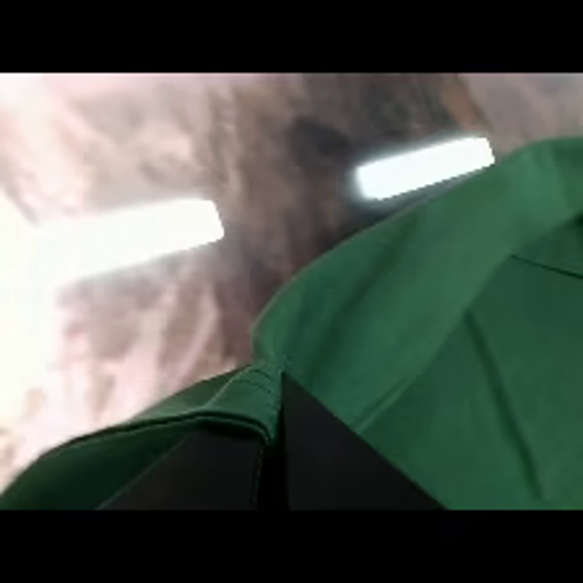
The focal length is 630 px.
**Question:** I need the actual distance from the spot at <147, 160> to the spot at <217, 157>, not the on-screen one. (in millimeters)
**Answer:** 46 millimeters

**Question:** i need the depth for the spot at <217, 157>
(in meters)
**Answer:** 0.38 meters

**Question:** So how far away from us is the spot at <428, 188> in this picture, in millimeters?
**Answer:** 489 millimeters

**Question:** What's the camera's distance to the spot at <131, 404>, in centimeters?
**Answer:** 33 centimeters

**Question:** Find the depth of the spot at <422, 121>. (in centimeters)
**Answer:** 50 centimeters

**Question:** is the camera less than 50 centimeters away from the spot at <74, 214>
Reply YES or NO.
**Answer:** YES

